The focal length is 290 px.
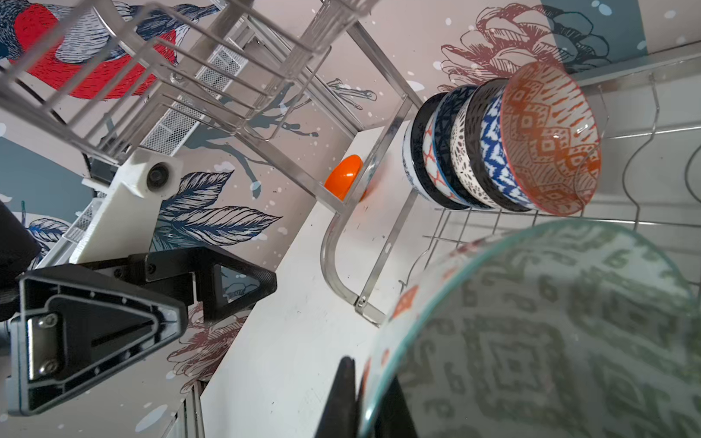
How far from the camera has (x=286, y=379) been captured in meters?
0.488

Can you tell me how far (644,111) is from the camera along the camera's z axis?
0.273m

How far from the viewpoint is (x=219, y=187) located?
2.342 ft

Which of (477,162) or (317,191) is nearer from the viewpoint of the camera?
(477,162)

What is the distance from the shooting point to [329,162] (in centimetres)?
84.1

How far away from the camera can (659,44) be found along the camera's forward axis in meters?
0.305

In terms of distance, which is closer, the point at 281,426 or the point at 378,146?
the point at 378,146

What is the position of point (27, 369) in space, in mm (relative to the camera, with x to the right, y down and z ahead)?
(-155, 67, 153)

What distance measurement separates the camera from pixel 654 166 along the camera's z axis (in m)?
0.247

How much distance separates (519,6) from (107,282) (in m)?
0.506

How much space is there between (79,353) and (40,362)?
14 millimetres

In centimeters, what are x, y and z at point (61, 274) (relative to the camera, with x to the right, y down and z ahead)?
(-14.9, 2.6, 16.0)

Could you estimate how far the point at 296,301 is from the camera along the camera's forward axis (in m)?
0.587

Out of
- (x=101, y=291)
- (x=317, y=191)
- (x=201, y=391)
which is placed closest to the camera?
(x=101, y=291)

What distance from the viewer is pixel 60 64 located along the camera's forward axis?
55.5cm

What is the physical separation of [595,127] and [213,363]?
861 millimetres

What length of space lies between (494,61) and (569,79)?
0.253 meters

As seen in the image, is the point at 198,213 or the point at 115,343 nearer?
the point at 115,343

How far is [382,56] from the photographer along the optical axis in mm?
320

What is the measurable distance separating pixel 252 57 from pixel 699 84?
75.1cm

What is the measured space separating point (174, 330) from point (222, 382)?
22.78 inches

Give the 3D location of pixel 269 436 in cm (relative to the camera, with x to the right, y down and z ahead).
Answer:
(-11.7, 29.6, 45.0)

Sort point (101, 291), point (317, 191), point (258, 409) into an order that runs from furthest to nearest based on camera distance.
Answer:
point (258, 409)
point (317, 191)
point (101, 291)
